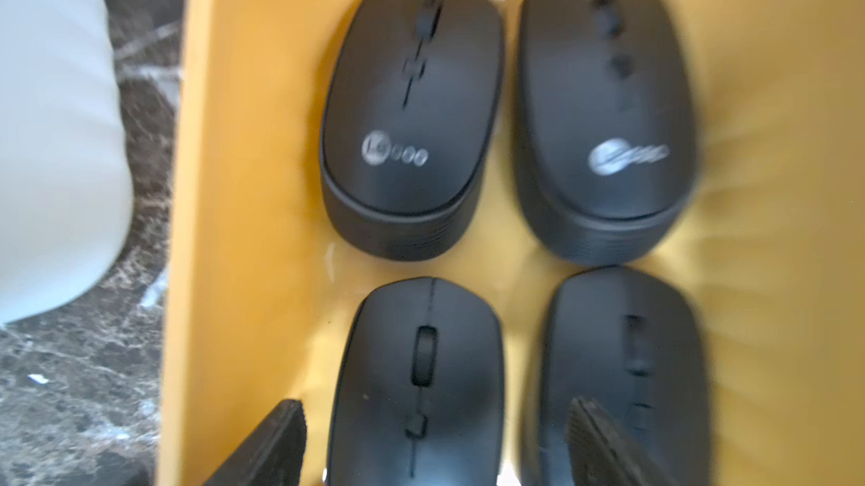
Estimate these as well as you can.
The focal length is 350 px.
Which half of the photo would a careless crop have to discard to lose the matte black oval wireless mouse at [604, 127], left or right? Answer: right
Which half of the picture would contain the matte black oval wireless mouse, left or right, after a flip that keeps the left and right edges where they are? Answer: right
